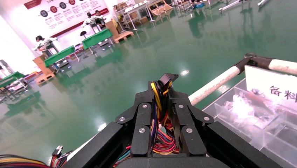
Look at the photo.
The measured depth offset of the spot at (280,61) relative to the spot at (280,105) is 2.8 inches.
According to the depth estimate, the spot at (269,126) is 11.7 inches from the camera.
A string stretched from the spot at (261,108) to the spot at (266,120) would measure 1.3 inches.
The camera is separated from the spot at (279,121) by 12.2 inches.
